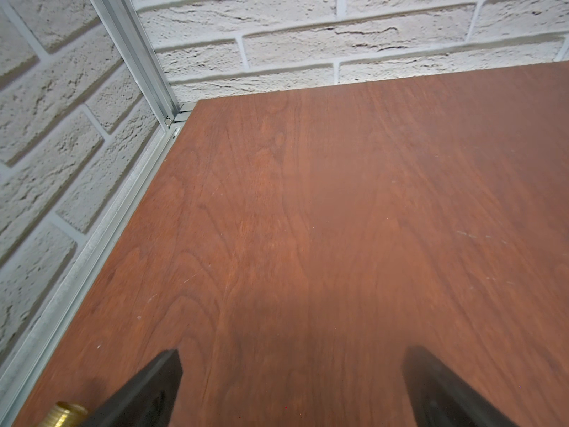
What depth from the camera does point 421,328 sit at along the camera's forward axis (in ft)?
0.476

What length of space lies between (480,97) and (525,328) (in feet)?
0.847

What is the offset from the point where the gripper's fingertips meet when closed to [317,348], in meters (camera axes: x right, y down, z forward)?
(0.016, 0.028, 0.054)

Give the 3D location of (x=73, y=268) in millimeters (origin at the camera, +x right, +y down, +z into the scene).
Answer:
(-221, 54, 261)

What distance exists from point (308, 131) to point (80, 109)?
26.2cm

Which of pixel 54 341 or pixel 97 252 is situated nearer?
pixel 54 341

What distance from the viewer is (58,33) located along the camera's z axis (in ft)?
0.869

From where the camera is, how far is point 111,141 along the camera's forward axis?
0.322 meters

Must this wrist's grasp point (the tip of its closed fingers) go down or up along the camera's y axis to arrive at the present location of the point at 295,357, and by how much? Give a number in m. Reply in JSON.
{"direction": "down", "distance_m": 0.032}

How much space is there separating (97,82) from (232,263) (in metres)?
0.285

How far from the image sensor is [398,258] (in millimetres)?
176

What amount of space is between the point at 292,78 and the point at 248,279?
12.89 inches

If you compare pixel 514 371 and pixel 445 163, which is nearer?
pixel 514 371

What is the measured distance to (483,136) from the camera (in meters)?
0.236

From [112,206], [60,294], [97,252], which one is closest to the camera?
[60,294]

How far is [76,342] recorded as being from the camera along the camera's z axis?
0.187 metres

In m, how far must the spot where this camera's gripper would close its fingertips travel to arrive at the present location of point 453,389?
0.053

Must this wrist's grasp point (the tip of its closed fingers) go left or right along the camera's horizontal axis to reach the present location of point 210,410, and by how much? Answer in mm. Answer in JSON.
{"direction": "left", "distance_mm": 47}

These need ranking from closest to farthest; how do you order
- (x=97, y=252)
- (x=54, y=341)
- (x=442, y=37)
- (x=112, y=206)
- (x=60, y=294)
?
(x=54, y=341)
(x=60, y=294)
(x=97, y=252)
(x=112, y=206)
(x=442, y=37)

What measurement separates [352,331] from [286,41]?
371 millimetres

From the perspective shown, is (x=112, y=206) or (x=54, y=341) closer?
(x=54, y=341)

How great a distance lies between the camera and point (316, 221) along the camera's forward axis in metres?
0.208

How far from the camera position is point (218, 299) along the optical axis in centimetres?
18.1

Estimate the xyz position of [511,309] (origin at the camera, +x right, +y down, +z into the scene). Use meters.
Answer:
(0.142, 0.056, 0.142)

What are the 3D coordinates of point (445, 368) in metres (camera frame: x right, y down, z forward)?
(0.052, 0.047, 0.074)

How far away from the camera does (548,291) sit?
0.469ft

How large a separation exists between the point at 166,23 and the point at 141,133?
0.149 meters
